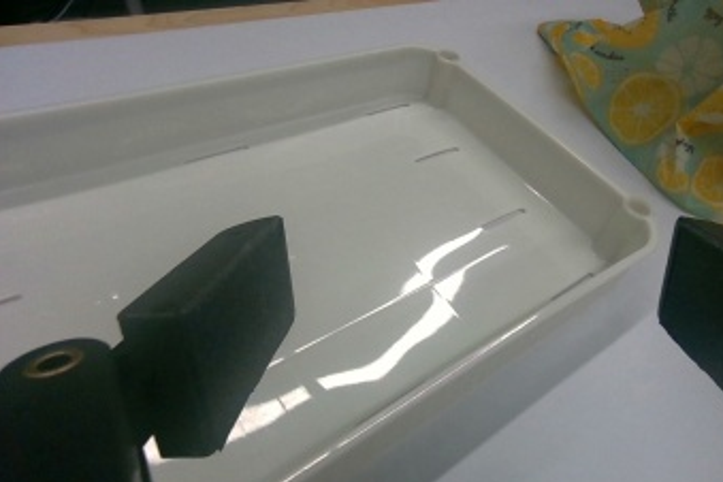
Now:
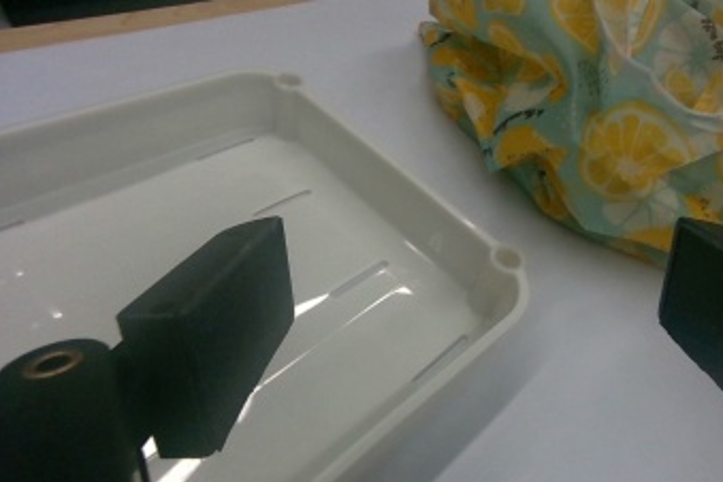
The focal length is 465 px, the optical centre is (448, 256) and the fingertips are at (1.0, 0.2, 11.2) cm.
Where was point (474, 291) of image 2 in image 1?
[601, 238]
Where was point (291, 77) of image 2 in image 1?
[450, 54]
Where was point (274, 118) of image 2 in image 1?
[427, 87]
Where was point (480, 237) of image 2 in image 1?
[616, 190]
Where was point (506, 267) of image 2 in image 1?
[639, 214]
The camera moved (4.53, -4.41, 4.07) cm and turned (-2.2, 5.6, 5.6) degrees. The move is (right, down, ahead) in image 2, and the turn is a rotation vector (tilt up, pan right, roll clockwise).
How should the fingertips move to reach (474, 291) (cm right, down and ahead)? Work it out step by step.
In image 1: (601, 238)
Lens distortion: small
With the camera's turn undone = (601, 238) rotated by (2.2, -5.6, -5.6) degrees = (549, 208)
Disparity in y = 208 - 291 = -83 px
Pixels from centre = 208 - 256 = -48 px
Depth = (focal length × move down - pixels from centre × move ahead) / disparity = (465 × (-4.41) - (-48) × 4.07) / (-83) = (-2050.65 - (-195.36)) / (-83) = -1855.29 / (-83) = 22.4 cm
Right of the camera = (x - centre x) × depth / focal length = (474 - 448) × 22.4 / 465 = 1.3 cm
Down from the camera = (y - centre y) × depth / focal length = (291 - 256) × 22.4 / 465 = 1.7 cm
Offset = (right, down, depth) - fingertips = (1.3, 1.7, 22.4) - (1.0, 0.2, 11.2) = (0.3, 1.5, 11.2) cm
Is that point where the fingertips would close? no
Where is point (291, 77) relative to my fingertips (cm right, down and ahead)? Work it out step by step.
In image 1: (450, 54)
Lens distortion: small
With the camera's turn undone = (450, 54) rotated by (2.2, -5.6, -5.6) degrees = (383, 34)
Disparity in x = 383 - 291 = 92 px
Pixels from centre = 383 - 448 = -65 px
Depth = (focal length × move right - pixels from centre × move ahead) / disparity = (465 × 4.53 - (-65) × 4.07) / 92 = (2106.45 - (-264.55)) / 92 = 2371 / 92 = 25.8 cm
Right of the camera = (x - centre x) × depth / focal length = (291 - 448) × 25.8 / 465 = -8.7 cm
Down from the camera = (y - centre y) × depth / focal length = (77 - 256) × 25.8 / 465 = -9.9 cm
Offset = (right, down, depth) - fingertips = (-8.7, -9.9, 25.8) - (1.0, 0.2, 11.2) = (-9.7, -10.1, 14.6) cm
Is that point where the fingertips would close? no
